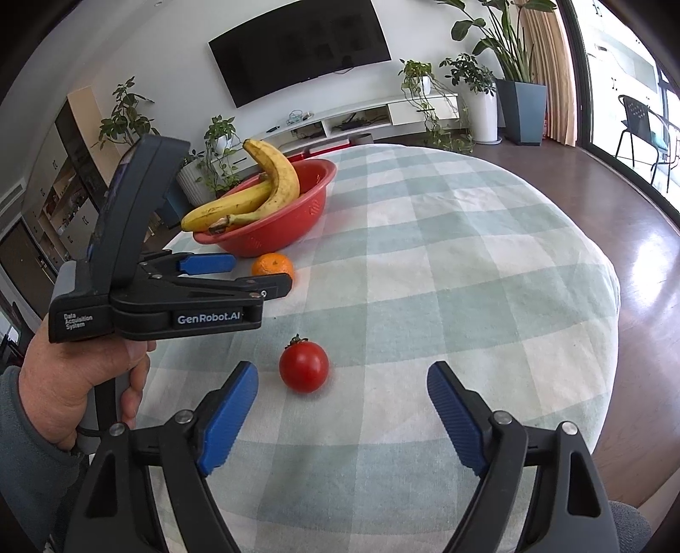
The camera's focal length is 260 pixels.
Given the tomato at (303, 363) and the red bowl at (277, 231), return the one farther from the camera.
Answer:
The red bowl
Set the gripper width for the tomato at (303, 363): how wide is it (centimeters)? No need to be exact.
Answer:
Roughly 3 cm
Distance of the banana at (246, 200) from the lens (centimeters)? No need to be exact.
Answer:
Roughly 28 cm
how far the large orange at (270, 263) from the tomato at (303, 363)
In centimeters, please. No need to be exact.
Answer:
Roughly 11 cm
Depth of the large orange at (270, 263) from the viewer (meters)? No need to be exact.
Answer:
Roughly 0.23 m
